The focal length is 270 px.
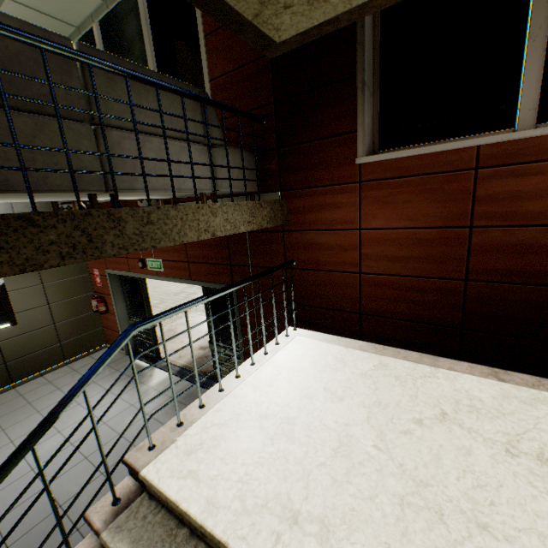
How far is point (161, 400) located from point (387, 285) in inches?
184

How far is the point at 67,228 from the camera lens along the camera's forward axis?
5.03 feet

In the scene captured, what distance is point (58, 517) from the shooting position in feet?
5.16

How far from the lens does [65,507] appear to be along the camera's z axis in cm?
342

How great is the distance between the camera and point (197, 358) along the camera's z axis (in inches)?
261

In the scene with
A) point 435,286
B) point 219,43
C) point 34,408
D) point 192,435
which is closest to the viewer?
point 192,435

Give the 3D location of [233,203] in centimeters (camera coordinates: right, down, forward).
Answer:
(-39, -68, 263)

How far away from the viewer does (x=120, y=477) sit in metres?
3.76

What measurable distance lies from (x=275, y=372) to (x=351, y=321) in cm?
115

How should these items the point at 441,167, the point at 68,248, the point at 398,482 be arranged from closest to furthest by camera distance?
the point at 68,248, the point at 398,482, the point at 441,167

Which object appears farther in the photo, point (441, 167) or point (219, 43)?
point (219, 43)

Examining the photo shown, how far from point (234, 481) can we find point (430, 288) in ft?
7.96

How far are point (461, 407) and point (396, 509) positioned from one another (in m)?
1.10

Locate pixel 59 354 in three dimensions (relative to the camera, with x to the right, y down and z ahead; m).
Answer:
(-5.25, 1.96, 6.71)

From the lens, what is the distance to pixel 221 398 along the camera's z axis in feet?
8.31

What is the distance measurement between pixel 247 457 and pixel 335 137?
10.0ft

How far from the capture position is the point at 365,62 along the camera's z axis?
2613 mm

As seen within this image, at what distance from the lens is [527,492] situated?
5.09ft

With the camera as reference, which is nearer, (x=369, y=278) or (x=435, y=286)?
(x=435, y=286)

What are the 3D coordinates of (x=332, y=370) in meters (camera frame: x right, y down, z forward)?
(0.60, 0.99, 2.82)

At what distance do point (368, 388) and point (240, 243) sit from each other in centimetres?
255

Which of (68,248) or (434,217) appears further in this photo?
(434,217)

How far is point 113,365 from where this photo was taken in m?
6.66
